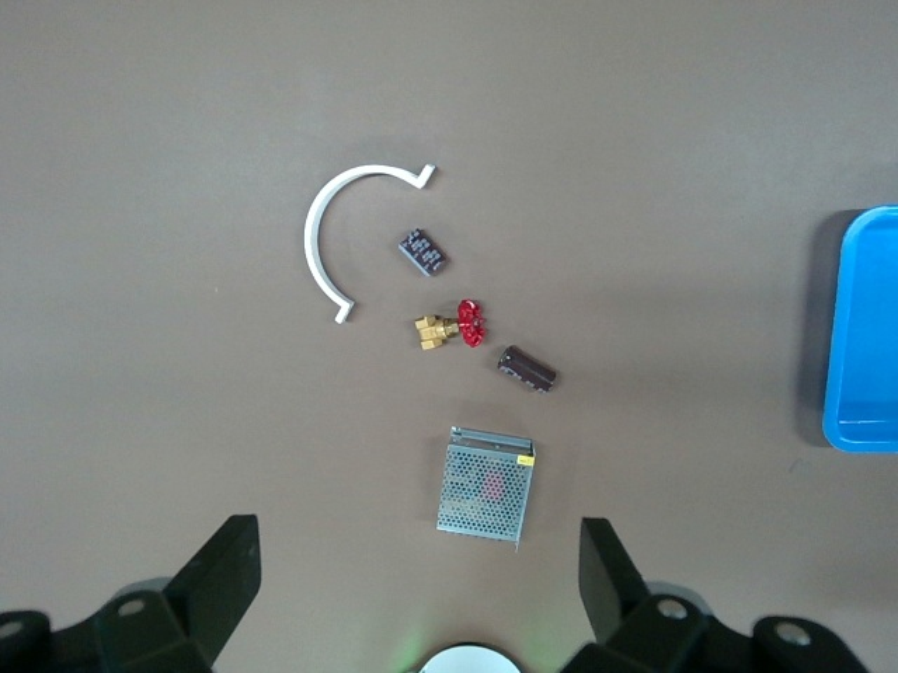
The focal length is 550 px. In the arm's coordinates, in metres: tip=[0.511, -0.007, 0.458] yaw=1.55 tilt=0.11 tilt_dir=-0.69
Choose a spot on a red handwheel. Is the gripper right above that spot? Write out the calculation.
Red handwheel: pixel (472, 321)
Where the gripper would land: (471, 330)
Error right in the picture ≈ 0.001 m
Error up in the picture ≈ 0.009 m
Picture right, in the arm's axes = (cos(yaw), sin(yaw)) = (cos(1.55), sin(1.55)) = (0.021, 1.000)
Picture up, in the arm's axes = (-sin(yaw), cos(yaw)) = (-1.000, 0.021)
Move = error right × picture right + error up × picture up = 0.001 × (0.021, 1.000) + 0.009 × (-1.000, 0.021) = (-0.009, 0.001) m
Target = tip + move = (0.511, -0.007) + (-0.009, 0.001) = (0.502, -0.006) m
Length of the move = √((-0.009)² + 0.001²) = 0.009 m
Lined up (within 0.02 m)? 0.009 < 0.02, so yes
